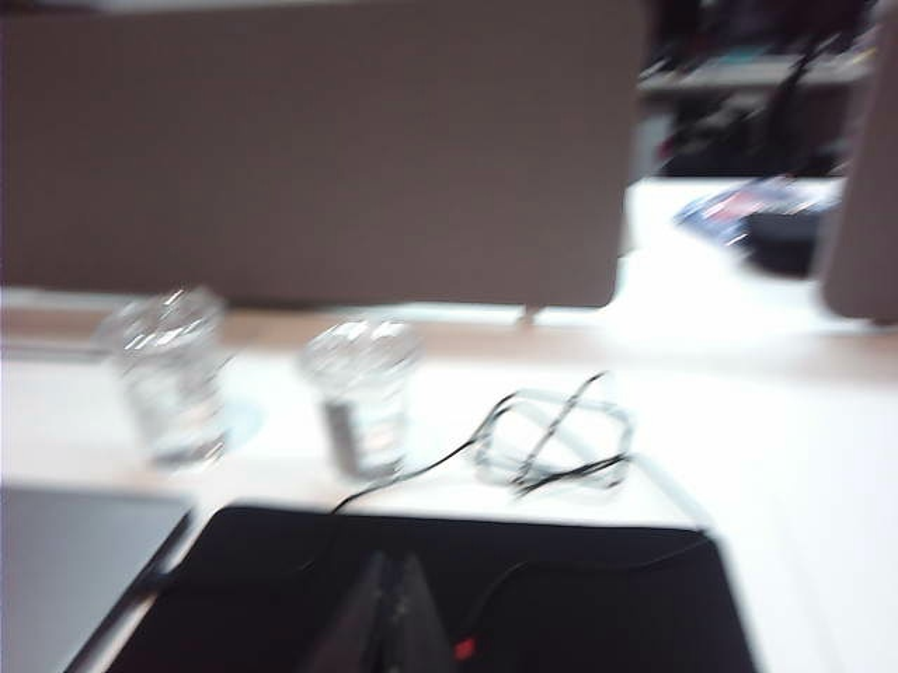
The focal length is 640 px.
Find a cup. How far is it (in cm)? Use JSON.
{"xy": [359, 363], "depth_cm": 46.7}
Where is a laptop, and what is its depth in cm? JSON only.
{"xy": [76, 550], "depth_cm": 42.3}
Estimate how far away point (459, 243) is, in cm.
72.5
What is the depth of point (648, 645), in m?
0.363
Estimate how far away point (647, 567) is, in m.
0.416
